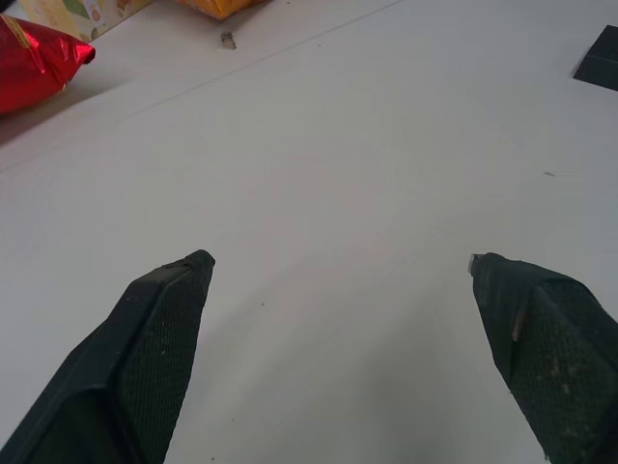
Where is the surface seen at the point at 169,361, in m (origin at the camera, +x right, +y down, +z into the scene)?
(-0.027, 0.024, 0.072)

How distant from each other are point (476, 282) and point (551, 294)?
1.18 inches

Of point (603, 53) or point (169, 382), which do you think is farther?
point (603, 53)

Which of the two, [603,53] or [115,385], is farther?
[603,53]

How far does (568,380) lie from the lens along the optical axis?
63mm

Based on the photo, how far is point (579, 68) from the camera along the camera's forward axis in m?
0.262

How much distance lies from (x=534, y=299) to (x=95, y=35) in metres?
0.429

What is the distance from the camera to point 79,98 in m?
0.290

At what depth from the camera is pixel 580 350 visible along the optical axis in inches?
2.39

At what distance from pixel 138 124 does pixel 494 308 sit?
256 millimetres

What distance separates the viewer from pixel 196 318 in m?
0.089

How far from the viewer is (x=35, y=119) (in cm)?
27.9

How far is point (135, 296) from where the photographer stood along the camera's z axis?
7.0 cm

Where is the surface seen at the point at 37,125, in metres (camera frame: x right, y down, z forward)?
(-0.199, -0.079, 0.275)

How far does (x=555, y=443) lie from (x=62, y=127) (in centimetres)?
32.0

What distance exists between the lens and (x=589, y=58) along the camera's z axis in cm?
25.1

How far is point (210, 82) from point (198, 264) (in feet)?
0.770

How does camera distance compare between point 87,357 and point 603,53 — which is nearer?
point 87,357

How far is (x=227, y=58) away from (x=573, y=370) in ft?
1.036

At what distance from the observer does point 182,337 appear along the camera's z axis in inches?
3.12

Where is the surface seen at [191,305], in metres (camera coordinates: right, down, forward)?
(-0.026, 0.016, 0.085)
